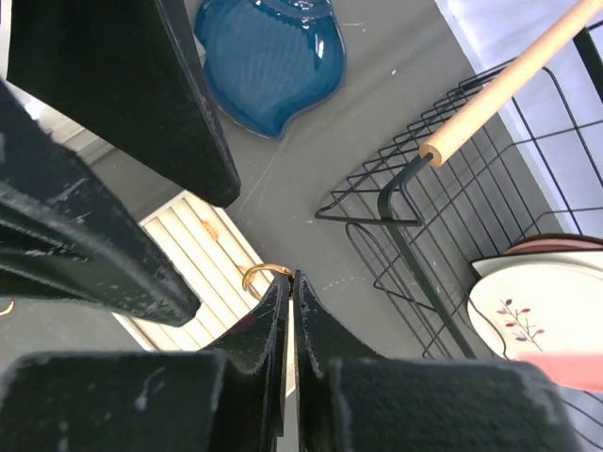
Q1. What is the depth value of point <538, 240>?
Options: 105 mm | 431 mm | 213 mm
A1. 431 mm

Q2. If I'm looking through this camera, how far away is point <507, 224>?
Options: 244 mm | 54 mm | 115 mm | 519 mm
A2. 519 mm

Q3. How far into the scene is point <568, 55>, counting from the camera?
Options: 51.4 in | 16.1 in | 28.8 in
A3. 16.1 in

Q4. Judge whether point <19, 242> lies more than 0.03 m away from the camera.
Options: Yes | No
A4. Yes

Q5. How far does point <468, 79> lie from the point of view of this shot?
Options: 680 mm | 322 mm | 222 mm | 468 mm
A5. 468 mm

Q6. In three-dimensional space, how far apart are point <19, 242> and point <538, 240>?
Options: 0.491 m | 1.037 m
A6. 0.491 m

